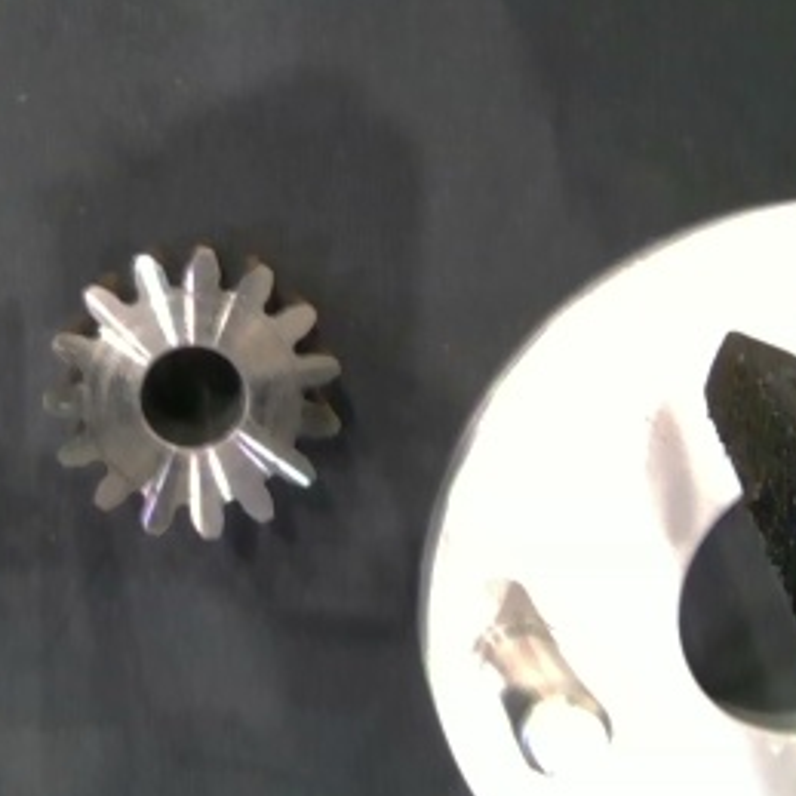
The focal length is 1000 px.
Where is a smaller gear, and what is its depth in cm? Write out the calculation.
Pixel: (185, 404)
Endpoints: (141, 497), (255, 268)
Apparent size = √((255 − 141)² + (497 − 268)²) = 256 px
Physical size ≈ 3.7 cm
Depth = focal length × physical size / apparent size = 1000 × 3.7 / 256 = 14.5 cm
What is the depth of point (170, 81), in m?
0.16
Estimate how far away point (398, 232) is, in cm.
16.4
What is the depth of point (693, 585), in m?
0.18
